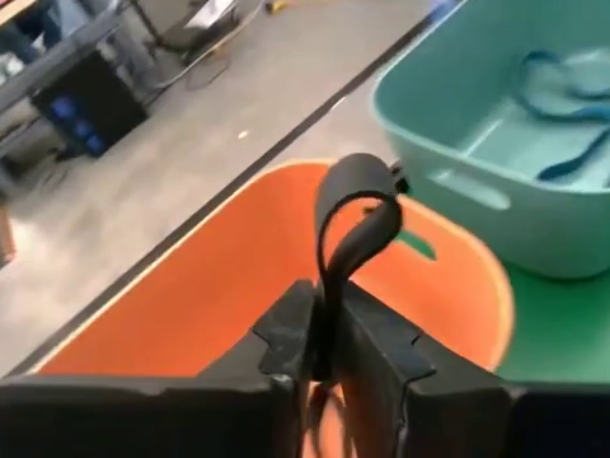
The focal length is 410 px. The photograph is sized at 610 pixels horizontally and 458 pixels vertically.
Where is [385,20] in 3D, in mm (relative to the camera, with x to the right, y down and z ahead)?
(419, -1089, 2185)

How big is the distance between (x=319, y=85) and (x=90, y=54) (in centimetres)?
127.0

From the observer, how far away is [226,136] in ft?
6.775

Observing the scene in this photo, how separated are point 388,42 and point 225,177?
41.28 inches

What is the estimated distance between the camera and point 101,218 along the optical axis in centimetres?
201.0

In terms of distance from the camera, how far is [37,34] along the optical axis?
2.222 meters

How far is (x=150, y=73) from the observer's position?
273.4 centimetres

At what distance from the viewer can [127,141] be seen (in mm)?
2392

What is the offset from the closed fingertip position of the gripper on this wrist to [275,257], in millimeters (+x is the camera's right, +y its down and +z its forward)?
(-27, 2, 214)

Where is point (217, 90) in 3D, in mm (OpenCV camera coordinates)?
(-513, -807, 2386)

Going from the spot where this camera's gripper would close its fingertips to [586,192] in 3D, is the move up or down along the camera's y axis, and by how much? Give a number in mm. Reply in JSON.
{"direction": "up", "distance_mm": 37}

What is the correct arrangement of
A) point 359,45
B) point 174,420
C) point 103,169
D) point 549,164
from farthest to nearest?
point 103,169
point 359,45
point 549,164
point 174,420

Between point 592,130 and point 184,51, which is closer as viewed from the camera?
point 592,130

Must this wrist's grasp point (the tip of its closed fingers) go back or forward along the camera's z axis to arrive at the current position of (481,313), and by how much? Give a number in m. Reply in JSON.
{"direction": "forward", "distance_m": 0.108}

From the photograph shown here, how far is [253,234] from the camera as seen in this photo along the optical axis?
0.303 m

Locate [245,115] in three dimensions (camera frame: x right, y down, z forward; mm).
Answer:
(-309, -588, 2118)

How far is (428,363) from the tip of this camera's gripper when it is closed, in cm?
4.8

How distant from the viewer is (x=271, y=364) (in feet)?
0.206

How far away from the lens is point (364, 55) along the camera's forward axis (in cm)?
206.5

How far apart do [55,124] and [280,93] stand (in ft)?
4.167

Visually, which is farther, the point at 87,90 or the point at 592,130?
the point at 87,90

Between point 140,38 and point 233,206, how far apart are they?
9.972 ft

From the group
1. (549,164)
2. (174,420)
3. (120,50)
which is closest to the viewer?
(174,420)

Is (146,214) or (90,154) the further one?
(90,154)

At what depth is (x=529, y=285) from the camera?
0.302 m

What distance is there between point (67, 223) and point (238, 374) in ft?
7.786

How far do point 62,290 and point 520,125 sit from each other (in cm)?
191.6
